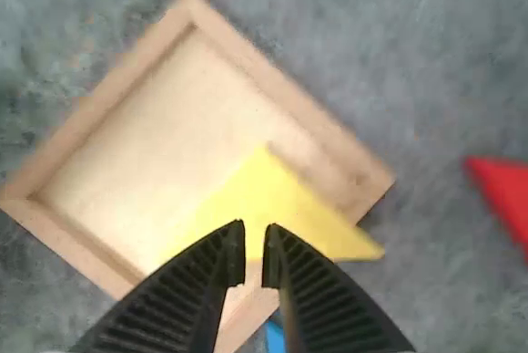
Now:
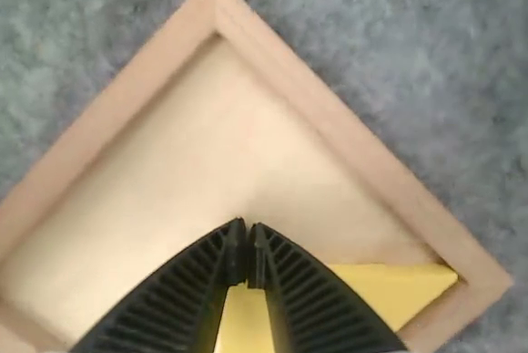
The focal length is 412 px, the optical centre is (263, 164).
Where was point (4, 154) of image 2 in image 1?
[55, 105]
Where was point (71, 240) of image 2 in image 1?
[96, 161]
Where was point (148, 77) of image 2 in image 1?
[149, 53]
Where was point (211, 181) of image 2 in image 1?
[187, 121]
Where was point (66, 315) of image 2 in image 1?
[91, 213]
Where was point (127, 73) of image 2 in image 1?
[136, 51]
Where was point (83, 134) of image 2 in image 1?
[107, 89]
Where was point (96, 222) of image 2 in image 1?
[113, 149]
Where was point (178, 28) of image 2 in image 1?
[167, 24]
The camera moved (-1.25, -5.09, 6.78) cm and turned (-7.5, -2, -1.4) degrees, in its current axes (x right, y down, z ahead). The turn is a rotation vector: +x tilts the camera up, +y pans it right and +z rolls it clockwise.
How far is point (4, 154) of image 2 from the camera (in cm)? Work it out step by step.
Same point in image 1: (55, 105)
Lens distortion: small
Without the rotation = (55, 105) rotated by (7.5, 2, 1.4) degrees = (69, 45)
Disparity in y = 45 - 154 = -109 px
Pixels from centre = 45 - 164 = -119 px
Depth = (focal length · move down - pixels from centre · move ahead) / disparity = (412 · (-5.09) - (-119) · 6.78) / (-109) = (-2097.08 - (-806.82)) / (-109) = -1290.26 / (-109) = 11.8 cm
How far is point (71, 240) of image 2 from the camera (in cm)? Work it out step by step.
Same point in image 1: (96, 161)
Lens distortion: small
Without the rotation = (96, 161) rotated by (7.5, 2, 1.4) degrees = (112, 103)
Disparity in y = 103 - 240 = -137 px
Pixels from centre = 103 - 164 = -61 px
Depth = (focal length · move down - pixels from centre · move ahead) / disparity = (412 · (-5.09) - (-61) · 6.78) / (-137) = (-2097.08 - (-413.58)) / (-137) = -1683.5 / (-137) = 12.3 cm
